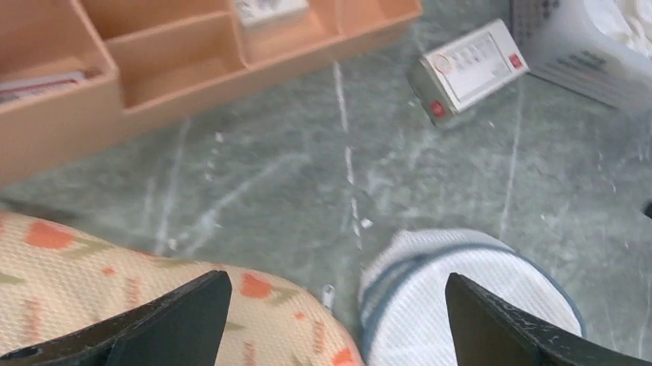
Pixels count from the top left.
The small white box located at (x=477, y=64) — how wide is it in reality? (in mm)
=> About 56 mm.
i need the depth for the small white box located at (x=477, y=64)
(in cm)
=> Roughly 36.3 cm from the viewpoint.
